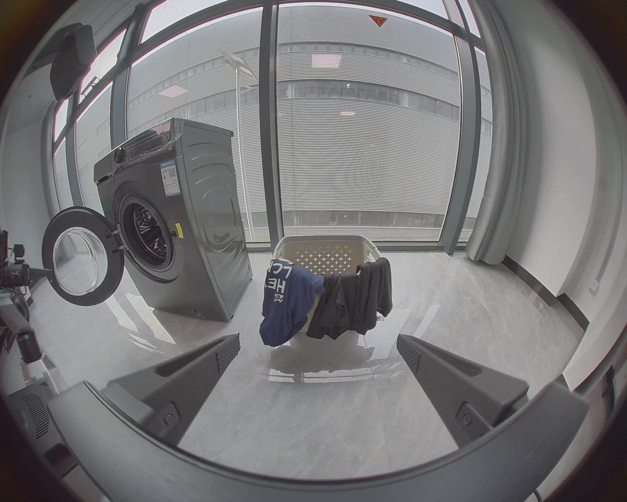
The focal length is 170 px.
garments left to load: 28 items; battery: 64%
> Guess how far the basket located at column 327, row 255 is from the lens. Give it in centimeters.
About 78.3 centimetres.
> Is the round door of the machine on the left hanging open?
Yes, it's wide open.
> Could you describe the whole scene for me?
A dark grey front-loading washing machine stands with its door open on a shiny, pale floor, near a light-coloured basket with dark clothes draped over its rim. Behind them, tall windows look out on a large building with a ribbed grey facade. Two dark gripper jaws reach in from the bottom of the fisheye view.
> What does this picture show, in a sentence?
A robot's gripper faces a laundry basket with clothes hanging over its edge, beside an open washing machine in a bright room with tall windows.
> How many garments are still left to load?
28 items
